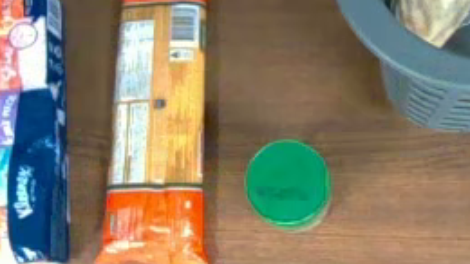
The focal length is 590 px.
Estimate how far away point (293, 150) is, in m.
0.458
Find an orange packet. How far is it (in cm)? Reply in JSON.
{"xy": [158, 138], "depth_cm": 53.0}
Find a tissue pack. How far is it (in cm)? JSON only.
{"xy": [17, 125], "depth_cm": 52.1}
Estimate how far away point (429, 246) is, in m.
0.505
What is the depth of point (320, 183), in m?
0.448
